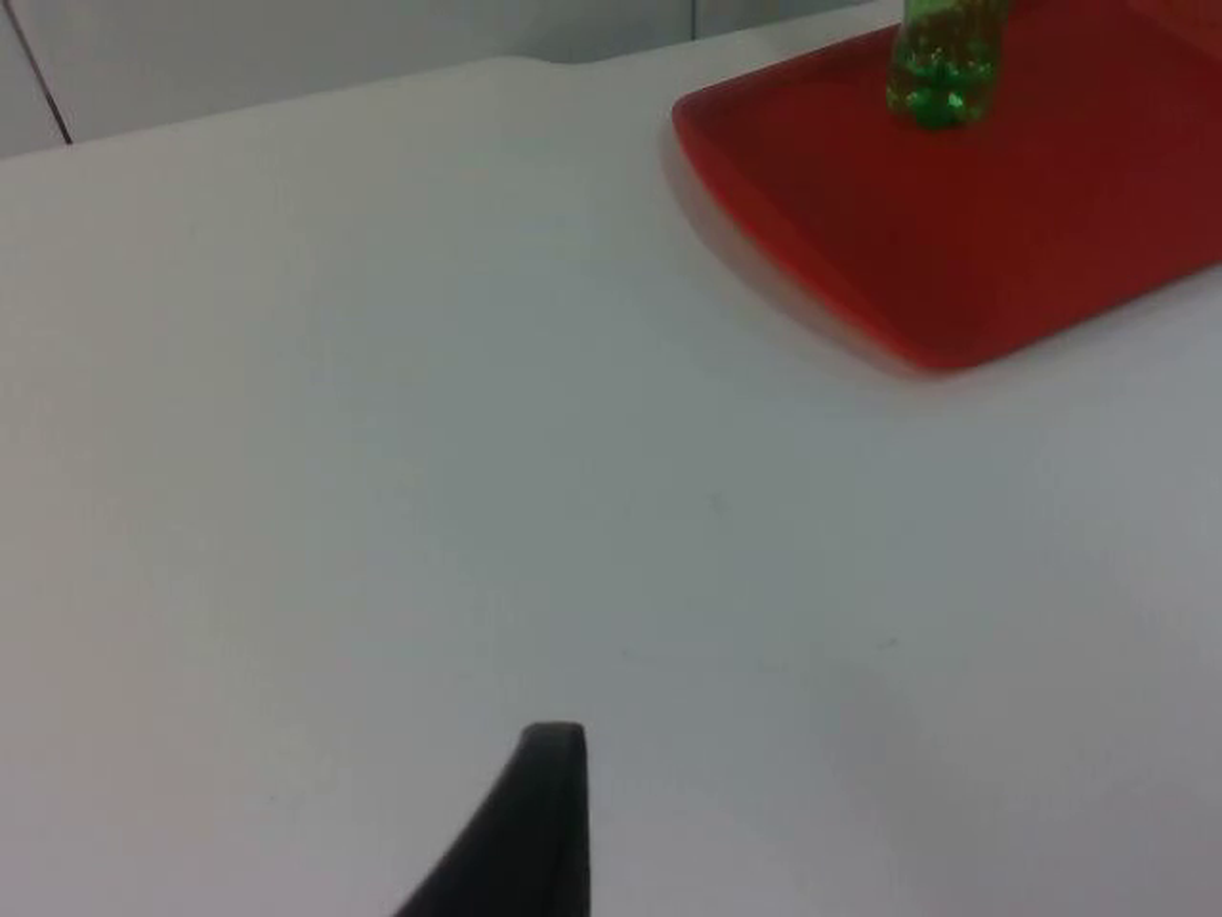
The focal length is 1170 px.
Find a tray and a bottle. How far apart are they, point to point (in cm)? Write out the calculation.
Tray: at (965, 243), depth ≈ 60.7 cm
Bottle: at (948, 42), depth ≈ 63.8 cm
Offset in the image plane ≈ 11.4 cm
Depth offset = 63.8 - 60.7 = 3.1 cm
Straight-line distance = sqrt(offset in the image plane^2 + depth offset^2) = sqrt(11.4^2 + 3.1^2) = 11.8 cm
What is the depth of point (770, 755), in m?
0.427
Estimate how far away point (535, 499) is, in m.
0.509
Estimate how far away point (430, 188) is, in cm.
65.9
